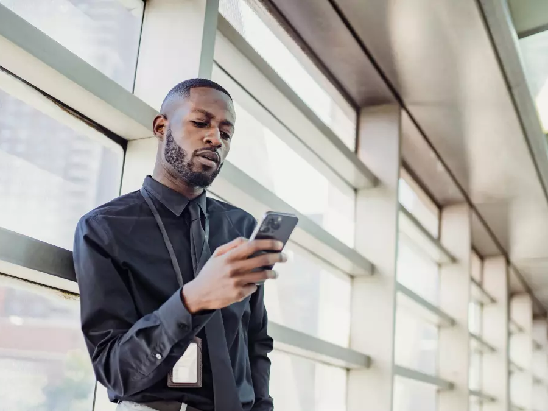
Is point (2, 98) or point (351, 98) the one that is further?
point (351, 98)

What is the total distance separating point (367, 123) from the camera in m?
5.24

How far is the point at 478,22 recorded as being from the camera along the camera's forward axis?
3.80m

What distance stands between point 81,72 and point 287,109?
1943 millimetres

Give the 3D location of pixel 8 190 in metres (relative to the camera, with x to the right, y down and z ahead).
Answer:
(-0.81, -0.04, 2.05)

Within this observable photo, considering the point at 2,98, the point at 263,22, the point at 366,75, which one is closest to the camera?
the point at 2,98

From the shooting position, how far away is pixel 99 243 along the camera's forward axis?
1.63m

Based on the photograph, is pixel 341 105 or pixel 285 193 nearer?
pixel 285 193

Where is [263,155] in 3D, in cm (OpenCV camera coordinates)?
(-6, -29, 394)

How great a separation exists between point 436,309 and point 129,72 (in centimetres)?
474

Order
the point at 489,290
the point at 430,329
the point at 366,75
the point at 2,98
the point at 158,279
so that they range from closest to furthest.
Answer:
the point at 158,279 → the point at 2,98 → the point at 366,75 → the point at 430,329 → the point at 489,290

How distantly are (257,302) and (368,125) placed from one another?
135 inches

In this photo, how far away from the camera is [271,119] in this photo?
4.03 meters

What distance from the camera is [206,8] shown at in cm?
271

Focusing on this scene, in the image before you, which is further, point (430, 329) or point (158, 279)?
point (430, 329)

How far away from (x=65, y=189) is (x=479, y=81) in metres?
3.12

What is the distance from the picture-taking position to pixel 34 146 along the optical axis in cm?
217

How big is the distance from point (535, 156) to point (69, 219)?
14.9 ft

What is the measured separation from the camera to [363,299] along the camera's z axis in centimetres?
497

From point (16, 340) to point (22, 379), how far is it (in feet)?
0.42

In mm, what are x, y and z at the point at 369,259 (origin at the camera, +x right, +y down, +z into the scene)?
(701, 397, 5044)

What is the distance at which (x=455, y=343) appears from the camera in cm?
726

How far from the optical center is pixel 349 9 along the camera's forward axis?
3843mm
